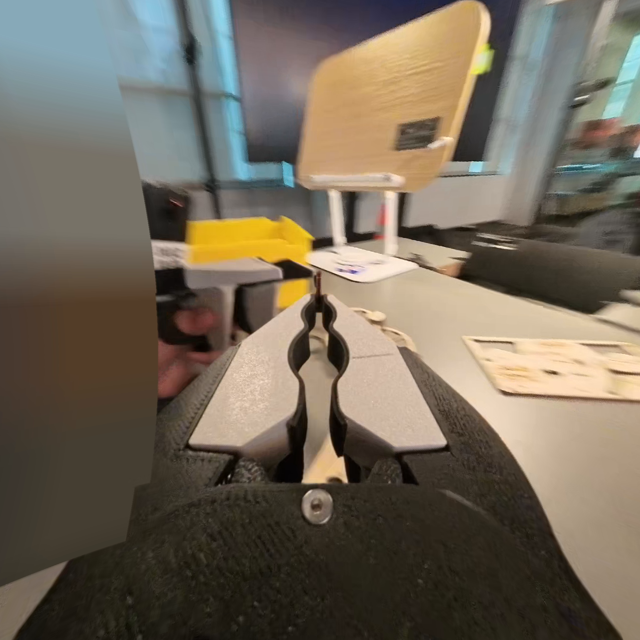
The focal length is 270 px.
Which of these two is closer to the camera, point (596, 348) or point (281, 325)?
point (281, 325)

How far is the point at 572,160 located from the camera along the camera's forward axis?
4.065 metres

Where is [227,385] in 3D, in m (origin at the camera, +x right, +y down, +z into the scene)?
(-0.028, 0.020, 0.081)

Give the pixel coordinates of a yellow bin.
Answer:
[242,242]

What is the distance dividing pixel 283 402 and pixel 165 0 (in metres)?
3.099

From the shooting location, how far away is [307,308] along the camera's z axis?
119 mm

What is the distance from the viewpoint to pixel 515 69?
3562 mm

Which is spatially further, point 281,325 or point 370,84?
point 370,84

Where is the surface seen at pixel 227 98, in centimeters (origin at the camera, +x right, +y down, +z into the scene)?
(-78.5, -187.1, 227.1)

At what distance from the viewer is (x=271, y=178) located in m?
2.681

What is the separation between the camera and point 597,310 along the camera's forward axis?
0.404m

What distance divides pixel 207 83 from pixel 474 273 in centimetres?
272.6

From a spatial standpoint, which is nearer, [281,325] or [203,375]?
[203,375]

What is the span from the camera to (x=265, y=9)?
105.5 centimetres

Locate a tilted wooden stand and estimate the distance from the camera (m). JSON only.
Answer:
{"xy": [388, 100], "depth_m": 0.444}

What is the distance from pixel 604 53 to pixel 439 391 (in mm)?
6267

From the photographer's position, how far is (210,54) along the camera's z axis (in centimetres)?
211.4

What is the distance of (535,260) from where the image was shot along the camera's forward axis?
1.581 ft

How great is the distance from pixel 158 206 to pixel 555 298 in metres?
0.575
